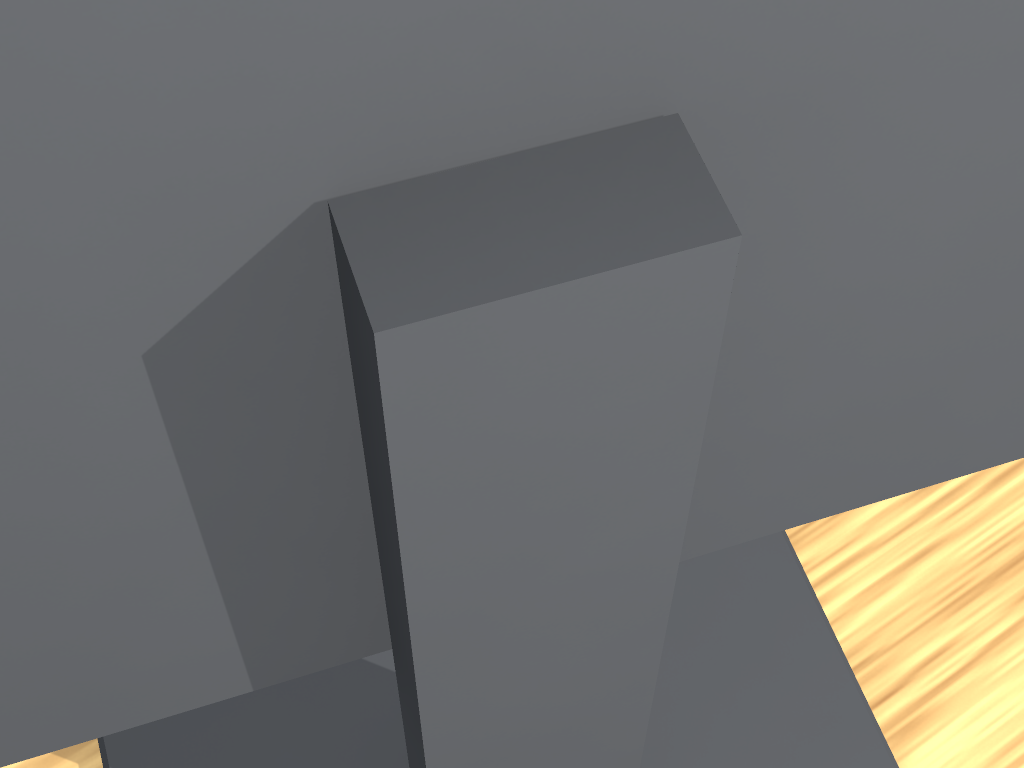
<question>i need the depth for pixel column 550, row 60
Use centimetres. A rough figure will do.</question>
<answer>Pixel column 550, row 60 sits about 23 centimeters away.</answer>
<question>Which is closer to the camera if you compare pixel column 908, row 395 and pixel column 764, row 666?</question>
<answer>Pixel column 908, row 395 is nearer the lens.</answer>
<question>Which one is closer up, pixel column 59, row 618 or pixel column 756, row 567?</question>
<answer>Pixel column 59, row 618 is nearer.</answer>
<question>What's the range from the camera to pixel column 52, row 681 (centimetres)? A rough figure will do.</question>
<answer>Pixel column 52, row 681 sits about 33 centimeters away.</answer>
<question>How far away does pixel column 107, row 542 sit from the point where this was shot (centimetres)? A rough figure will do.</question>
<answer>29 centimeters.</answer>
